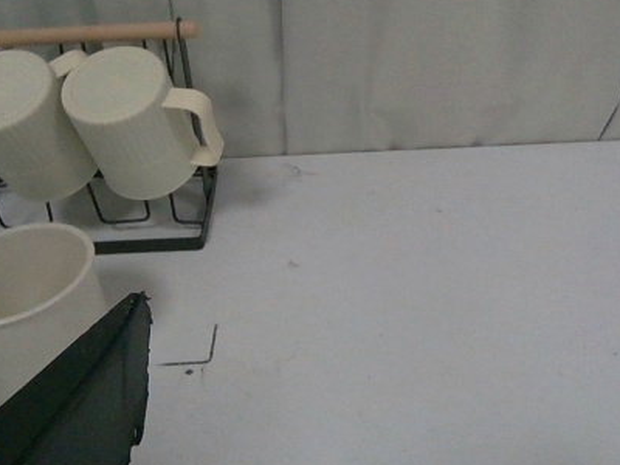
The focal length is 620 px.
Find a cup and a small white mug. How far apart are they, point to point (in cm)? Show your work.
Cup: at (14, 296), depth: about 41.9 cm
Small white mug: at (5, 99), depth: about 42.8 cm
Difference in the image plane: about 13.6 cm
Depth difference = 42.8 - 41.9 = 0.9 cm
Total distance = sqrt(difference in the image plane^2 + depth difference^2) = sqrt(13.6^2 + 0.9^2) = 13.6 cm
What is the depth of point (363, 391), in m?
0.400
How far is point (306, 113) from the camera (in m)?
0.629
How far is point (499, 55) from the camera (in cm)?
59.1
